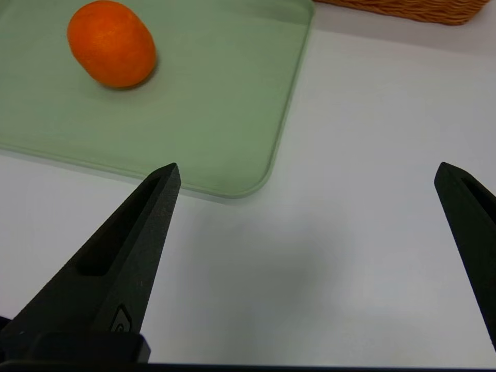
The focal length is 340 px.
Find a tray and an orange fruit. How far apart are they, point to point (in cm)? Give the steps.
Tray: at (200, 119), depth ≈ 33.1 cm
Orange fruit: at (110, 40), depth ≈ 29.0 cm
Difference across the image ≈ 9.2 cm
Depth difference = 33.1 − 29.0 = 4.1 cm
Distance = √(difference across the image² + depth difference²) = √(9.2² + 4.1²) = 10.1 cm
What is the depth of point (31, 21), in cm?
39.0
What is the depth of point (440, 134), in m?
0.319
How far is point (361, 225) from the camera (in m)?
0.286
